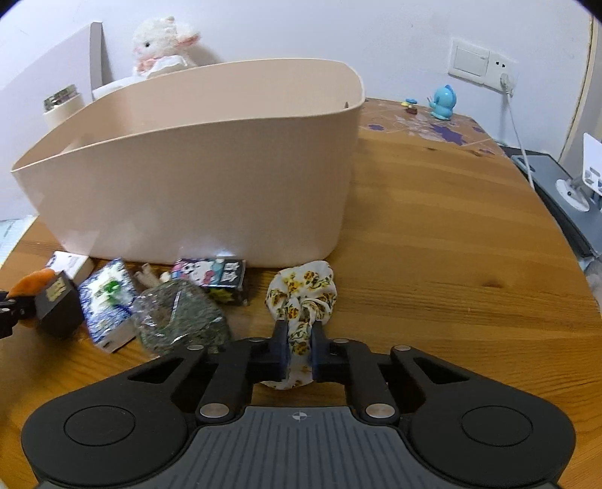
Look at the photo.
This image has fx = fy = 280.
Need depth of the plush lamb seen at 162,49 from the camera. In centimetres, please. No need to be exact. 36 centimetres
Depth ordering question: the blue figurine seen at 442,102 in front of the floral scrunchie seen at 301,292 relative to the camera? no
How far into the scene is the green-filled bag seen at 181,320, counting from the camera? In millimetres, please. 147 millimetres
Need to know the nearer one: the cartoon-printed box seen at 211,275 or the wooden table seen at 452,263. the cartoon-printed box
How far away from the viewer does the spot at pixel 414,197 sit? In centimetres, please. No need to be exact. 26 centimetres
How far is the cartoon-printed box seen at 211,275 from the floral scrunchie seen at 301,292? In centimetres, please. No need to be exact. 7 centimetres
